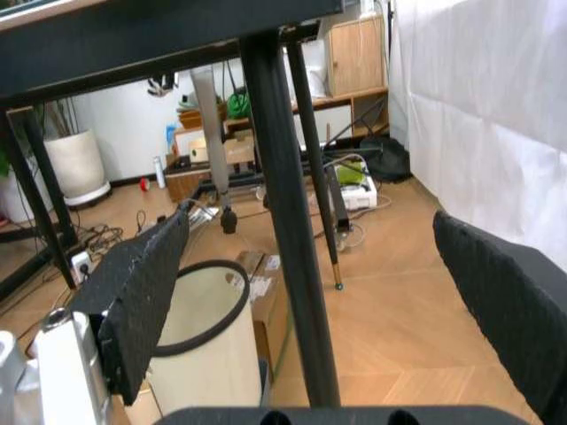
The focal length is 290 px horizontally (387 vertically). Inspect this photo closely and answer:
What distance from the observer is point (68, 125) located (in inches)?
105.47

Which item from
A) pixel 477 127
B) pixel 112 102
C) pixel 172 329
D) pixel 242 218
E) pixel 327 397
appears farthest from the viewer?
pixel 112 102

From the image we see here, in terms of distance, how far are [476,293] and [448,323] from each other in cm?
101.8

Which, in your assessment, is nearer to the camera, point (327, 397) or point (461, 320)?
point (327, 397)

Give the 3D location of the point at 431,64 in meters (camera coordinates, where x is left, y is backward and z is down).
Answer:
(-0.737, -1.397, -0.558)

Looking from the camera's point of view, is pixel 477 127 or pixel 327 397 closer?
pixel 327 397

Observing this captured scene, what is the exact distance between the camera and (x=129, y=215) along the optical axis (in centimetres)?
228.4

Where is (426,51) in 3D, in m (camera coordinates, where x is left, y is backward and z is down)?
(-0.735, -1.437, -0.621)

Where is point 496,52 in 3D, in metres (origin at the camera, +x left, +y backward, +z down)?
(-0.718, -0.943, -0.407)

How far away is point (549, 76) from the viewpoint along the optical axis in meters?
0.748

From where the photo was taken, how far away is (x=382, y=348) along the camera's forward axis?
0.925 meters

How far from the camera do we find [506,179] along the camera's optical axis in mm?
923

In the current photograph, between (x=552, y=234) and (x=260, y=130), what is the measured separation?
33.22 inches

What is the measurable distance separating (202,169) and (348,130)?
46.08 inches

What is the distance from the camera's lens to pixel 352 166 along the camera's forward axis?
192.0 cm

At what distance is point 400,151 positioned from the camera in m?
2.019

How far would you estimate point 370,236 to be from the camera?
1.434 meters

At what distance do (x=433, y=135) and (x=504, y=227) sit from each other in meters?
0.619

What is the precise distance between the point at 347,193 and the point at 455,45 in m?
0.768

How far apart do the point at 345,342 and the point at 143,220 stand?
1.748m

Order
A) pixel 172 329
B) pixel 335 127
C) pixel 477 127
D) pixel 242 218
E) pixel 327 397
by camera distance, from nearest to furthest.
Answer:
pixel 327 397
pixel 172 329
pixel 477 127
pixel 242 218
pixel 335 127

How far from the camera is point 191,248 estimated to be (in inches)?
65.37

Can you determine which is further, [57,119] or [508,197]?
[57,119]
